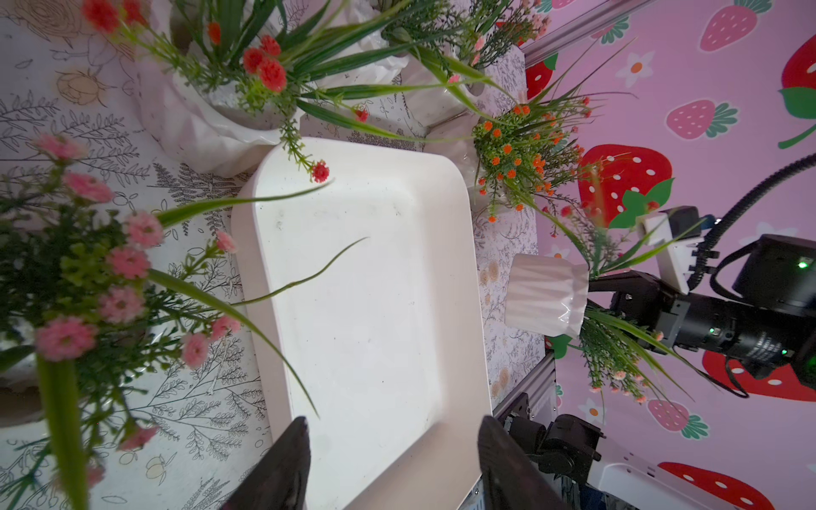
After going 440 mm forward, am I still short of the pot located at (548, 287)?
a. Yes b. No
b
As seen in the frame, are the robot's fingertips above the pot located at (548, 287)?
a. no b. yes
a
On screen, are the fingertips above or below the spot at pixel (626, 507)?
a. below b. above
b
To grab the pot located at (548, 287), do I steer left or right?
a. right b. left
a
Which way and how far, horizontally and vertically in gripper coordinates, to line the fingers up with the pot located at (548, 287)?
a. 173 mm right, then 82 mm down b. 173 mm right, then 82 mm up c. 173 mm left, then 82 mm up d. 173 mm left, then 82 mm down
a
